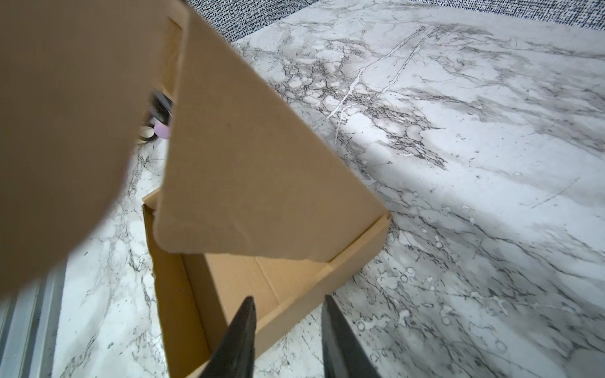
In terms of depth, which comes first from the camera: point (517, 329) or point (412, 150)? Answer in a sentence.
Of point (517, 329) and point (412, 150), nearest the camera position is point (517, 329).
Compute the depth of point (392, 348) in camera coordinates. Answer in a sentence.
In this image, the depth of point (392, 348) is roughly 0.158 metres.
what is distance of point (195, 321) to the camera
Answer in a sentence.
Along the camera's viewing axis, point (195, 321) is 0.175 metres out.
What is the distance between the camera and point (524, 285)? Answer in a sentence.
Measured from the camera, point (524, 285) is 0.167 metres away.
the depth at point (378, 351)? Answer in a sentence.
Point (378, 351) sits 0.158 metres from the camera.
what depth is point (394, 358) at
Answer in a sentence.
In this image, the depth of point (394, 358) is roughly 0.154 metres.
